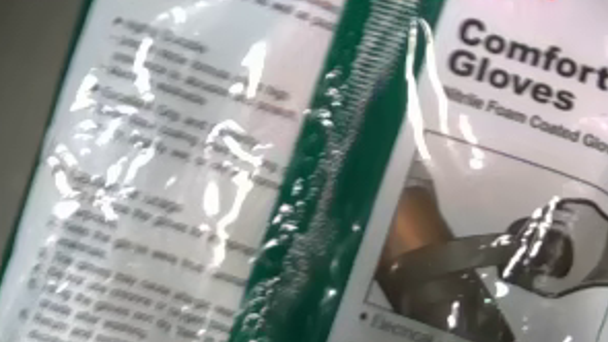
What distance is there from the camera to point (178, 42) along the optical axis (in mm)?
131

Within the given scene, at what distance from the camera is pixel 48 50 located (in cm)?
15.7

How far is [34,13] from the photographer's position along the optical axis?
0.516 feet

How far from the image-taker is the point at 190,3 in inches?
5.20

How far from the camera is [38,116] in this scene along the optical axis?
155mm

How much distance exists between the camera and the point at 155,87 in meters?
0.131
